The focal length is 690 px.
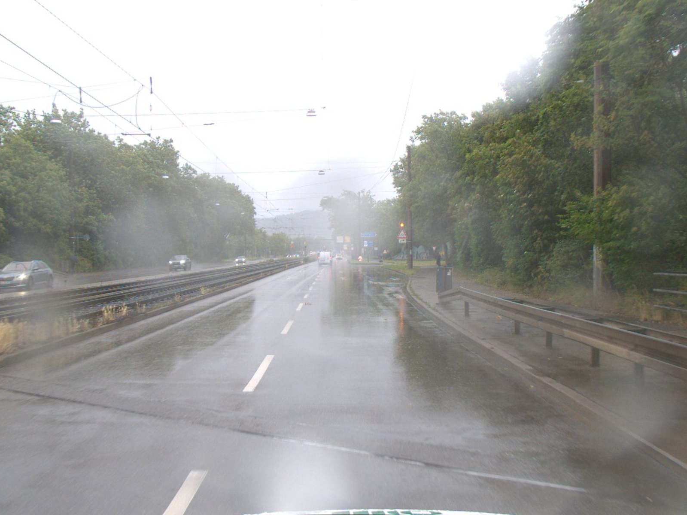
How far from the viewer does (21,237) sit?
55048mm

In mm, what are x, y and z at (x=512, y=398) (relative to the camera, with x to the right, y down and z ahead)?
(1865, 1484, 7651)

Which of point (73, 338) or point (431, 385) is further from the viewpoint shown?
point (73, 338)

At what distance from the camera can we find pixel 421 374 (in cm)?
922

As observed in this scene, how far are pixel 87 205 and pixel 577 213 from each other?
63.0 m

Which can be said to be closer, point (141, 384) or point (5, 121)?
point (141, 384)

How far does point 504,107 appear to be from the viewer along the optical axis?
2991cm

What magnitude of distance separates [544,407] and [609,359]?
2.71m

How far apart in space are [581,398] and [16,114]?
70.5 metres

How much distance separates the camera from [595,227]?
17.4m

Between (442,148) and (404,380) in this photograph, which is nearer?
(404,380)

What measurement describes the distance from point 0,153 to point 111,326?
48.7 meters

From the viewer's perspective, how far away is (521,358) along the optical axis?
9977mm

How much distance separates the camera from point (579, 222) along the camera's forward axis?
17.6 metres

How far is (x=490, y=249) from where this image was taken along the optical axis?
36.6 m

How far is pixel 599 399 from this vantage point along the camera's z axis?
23.5ft

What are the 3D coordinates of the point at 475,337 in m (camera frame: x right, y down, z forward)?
(2.44, 1.42, 12.75)

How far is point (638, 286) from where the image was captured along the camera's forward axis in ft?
54.9

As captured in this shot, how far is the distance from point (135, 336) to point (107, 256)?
230 ft

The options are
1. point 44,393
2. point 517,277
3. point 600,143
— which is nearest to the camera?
point 44,393

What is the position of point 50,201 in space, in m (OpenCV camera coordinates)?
(-24.68, -4.54, 58.74)

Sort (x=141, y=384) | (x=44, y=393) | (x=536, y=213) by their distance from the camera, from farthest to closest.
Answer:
(x=536, y=213), (x=141, y=384), (x=44, y=393)

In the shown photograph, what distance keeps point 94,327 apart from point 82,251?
63.3 m
